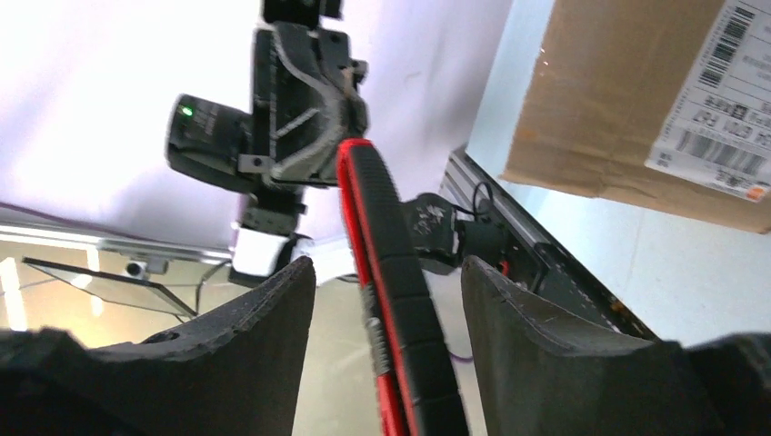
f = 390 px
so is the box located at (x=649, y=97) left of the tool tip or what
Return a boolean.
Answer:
false
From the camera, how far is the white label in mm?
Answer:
In this image, the depth of the white label is roughly 193 mm.
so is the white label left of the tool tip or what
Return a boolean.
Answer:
false
